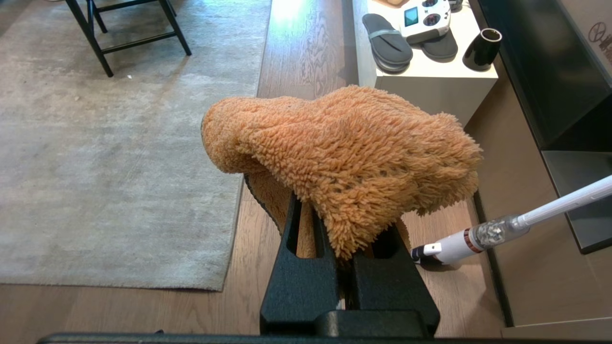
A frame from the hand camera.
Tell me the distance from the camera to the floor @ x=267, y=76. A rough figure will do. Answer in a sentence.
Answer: The depth at the floor @ x=267, y=76 is 1534 millimetres.
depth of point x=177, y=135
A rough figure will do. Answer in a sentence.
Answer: Seen from the camera, point x=177, y=135 lies at a depth of 1348 millimetres.
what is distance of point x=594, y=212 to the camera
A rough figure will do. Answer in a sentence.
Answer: Looking through the camera, point x=594, y=212 is about 720 millimetres away.
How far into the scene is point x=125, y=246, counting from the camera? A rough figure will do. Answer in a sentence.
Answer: The camera is separated from point x=125, y=246 by 1101 millimetres.
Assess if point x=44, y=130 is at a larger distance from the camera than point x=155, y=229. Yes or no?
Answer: yes
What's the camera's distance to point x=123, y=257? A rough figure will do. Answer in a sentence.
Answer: The distance from the camera to point x=123, y=257 comes out to 1082 millimetres.
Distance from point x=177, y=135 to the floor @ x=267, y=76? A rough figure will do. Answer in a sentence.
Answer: The distance separating the floor @ x=267, y=76 and point x=177, y=135 is roughly 531 millimetres.
